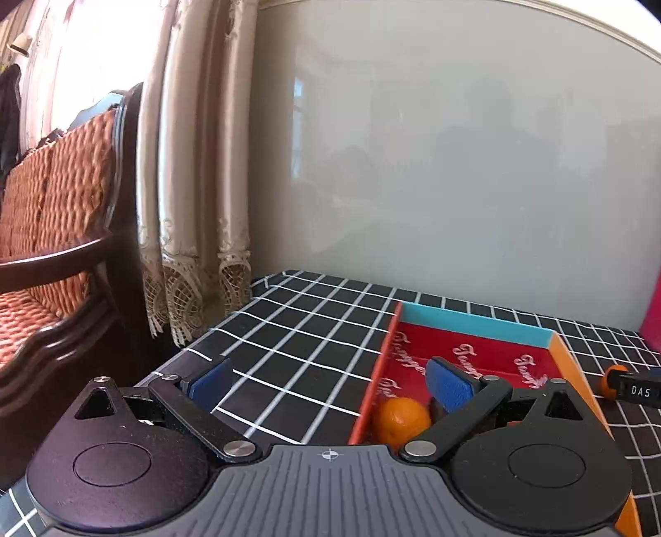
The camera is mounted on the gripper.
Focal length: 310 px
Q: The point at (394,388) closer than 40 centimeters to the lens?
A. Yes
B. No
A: A. Yes
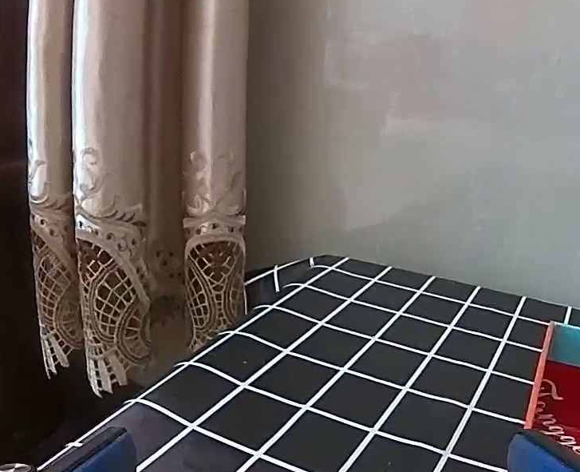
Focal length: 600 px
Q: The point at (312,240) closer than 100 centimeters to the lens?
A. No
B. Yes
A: B. Yes
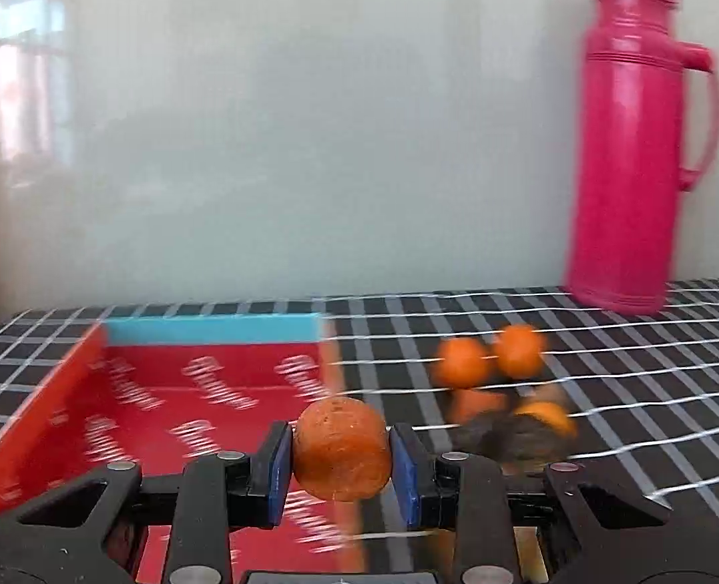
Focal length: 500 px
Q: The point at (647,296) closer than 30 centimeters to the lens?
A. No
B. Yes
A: A. No
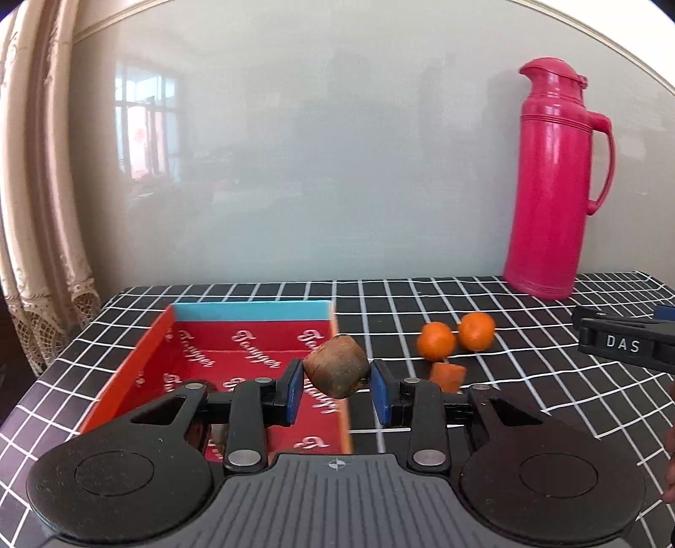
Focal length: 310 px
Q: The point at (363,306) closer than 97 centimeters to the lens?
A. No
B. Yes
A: B. Yes
